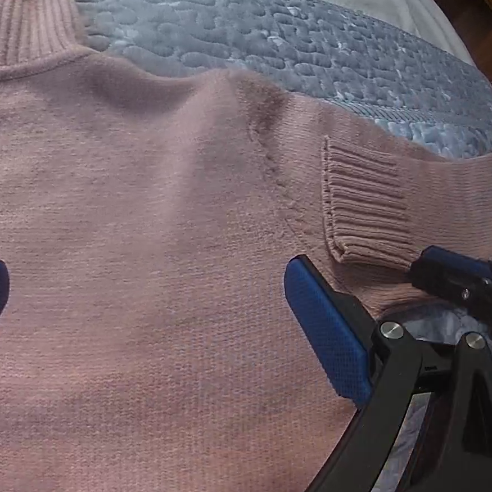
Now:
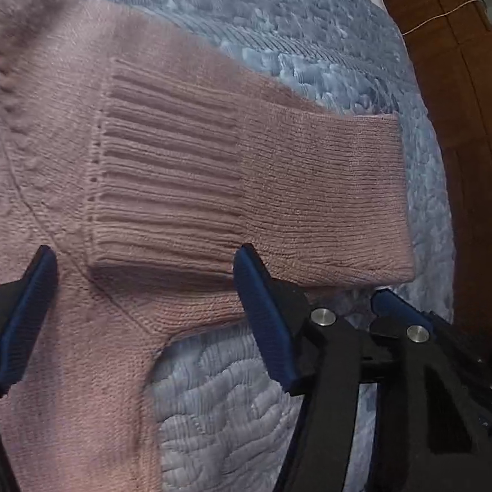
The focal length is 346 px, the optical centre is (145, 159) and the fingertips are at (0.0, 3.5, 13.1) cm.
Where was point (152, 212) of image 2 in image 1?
[364, 230]
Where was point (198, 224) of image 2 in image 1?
[389, 238]
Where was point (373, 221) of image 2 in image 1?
[489, 234]
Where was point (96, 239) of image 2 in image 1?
[337, 248]
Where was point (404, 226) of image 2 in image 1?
out of view
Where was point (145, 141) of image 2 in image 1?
[354, 187]
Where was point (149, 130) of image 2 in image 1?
[354, 180]
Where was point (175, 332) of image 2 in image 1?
[384, 307]
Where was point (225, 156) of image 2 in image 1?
[395, 194]
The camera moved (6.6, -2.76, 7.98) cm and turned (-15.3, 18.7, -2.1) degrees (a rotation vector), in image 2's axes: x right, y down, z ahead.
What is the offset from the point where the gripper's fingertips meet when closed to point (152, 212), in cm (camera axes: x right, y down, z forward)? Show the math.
Match in image 1: (364, 230)
Lens distortion: too large to triangulate
Depth by eye ≈ 13.9 cm
Right of the camera = (x − centre x) × depth / focal length = (152 − 145) × 13.9 / 346 = 0.3 cm
Down from the camera = (y − centre y) × depth / focal length = (212 − 159) × 13.9 / 346 = 2.1 cm
From the fingertips = (right, down, depth) − fingertips = (0.3, 2.1, 13.9) − (0.0, 3.5, 13.1) = (0.3, -1.4, 0.8) cm
Would the fingertips close on that exact spot? maybe
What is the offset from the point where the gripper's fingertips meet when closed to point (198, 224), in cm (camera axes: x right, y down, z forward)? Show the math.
Match in image 1: (389, 238)
Lens distortion: too large to triangulate
Depth by eye ≈ 14.7 cm
Right of the camera = (x − centre x) × depth / focal length = (198 − 145) × 14.7 / 346 = 2.3 cm
Down from the camera = (y − centre y) × depth / focal length = (224 − 159) × 14.7 / 346 = 2.8 cm
From the fingertips = (right, down, depth) − fingertips = (2.3, 2.8, 14.7) − (0.0, 3.5, 13.1) = (2.3, -0.7, 1.6) cm
Would the fingertips close on that exact spot? no
